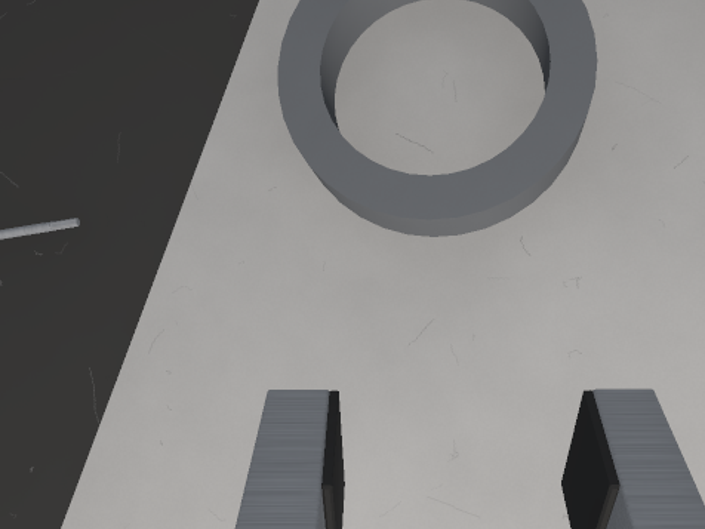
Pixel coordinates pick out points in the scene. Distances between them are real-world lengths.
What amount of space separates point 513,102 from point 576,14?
0.037 m

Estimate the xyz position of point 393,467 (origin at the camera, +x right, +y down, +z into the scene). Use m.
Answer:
(0.014, 0.068, 0.242)

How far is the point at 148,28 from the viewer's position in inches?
11.49

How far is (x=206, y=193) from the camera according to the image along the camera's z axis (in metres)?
0.273

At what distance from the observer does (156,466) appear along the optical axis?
25.6 centimetres

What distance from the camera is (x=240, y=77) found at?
0.916 ft

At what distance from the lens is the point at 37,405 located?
0.887 ft

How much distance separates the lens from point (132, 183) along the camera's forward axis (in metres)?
0.280

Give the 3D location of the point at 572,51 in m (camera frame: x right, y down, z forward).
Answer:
(0.071, -0.069, 0.233)

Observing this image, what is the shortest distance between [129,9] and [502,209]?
0.170 metres

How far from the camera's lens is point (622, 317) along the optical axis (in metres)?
0.237

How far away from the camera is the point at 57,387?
27.0cm

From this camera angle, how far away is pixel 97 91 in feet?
0.954

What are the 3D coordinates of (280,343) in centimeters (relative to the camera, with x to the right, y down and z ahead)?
(-2.5, 2.8, 25.7)
